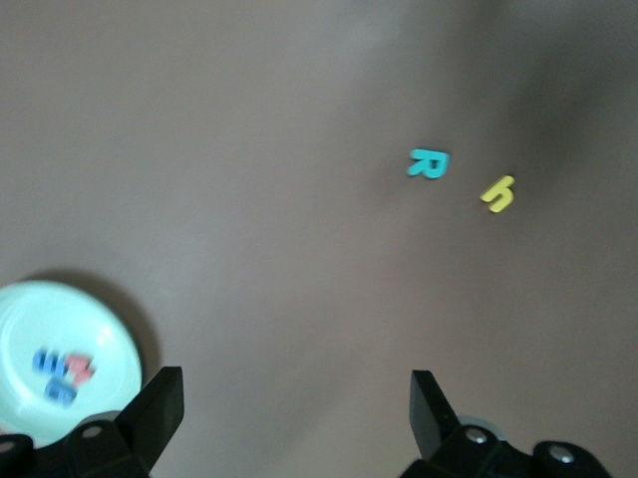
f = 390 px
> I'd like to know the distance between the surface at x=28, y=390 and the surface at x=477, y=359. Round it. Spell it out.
Twenty inches.
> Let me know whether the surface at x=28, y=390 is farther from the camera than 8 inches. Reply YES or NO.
YES.
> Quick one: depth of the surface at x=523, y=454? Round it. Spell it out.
Four inches.
